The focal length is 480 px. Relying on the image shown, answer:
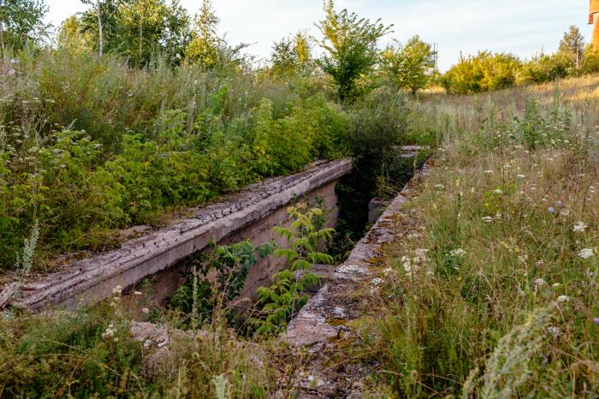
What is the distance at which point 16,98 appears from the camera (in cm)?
419

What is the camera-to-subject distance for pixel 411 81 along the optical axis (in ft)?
76.7

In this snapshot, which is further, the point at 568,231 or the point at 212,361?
the point at 568,231

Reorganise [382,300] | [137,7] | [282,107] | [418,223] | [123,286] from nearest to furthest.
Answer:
[382,300] → [123,286] → [418,223] → [282,107] → [137,7]

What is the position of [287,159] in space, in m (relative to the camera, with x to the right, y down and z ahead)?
(-0.15, -0.53, 6.29)

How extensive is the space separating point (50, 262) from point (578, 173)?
14.9ft

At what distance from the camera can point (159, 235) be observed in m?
3.47

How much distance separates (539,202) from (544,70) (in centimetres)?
2781

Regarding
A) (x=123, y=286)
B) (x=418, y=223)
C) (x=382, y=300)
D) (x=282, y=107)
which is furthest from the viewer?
(x=282, y=107)

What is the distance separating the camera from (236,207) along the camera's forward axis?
4.40 m

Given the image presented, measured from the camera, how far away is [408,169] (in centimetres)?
764

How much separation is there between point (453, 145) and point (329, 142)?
199 cm

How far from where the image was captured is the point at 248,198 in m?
4.73

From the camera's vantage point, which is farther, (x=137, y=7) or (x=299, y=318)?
(x=137, y=7)

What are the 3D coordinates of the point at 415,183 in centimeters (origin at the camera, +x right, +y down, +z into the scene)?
(150, -21, 617)

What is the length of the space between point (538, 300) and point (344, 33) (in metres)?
11.9

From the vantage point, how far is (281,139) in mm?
6137

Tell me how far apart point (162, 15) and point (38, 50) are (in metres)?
18.9

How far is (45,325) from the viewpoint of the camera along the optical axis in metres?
1.92

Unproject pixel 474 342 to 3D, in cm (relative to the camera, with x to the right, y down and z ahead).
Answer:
(67, 54, 181)

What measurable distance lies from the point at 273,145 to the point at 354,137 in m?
2.06

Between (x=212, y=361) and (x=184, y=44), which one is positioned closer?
(x=212, y=361)

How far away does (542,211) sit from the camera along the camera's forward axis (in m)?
3.20
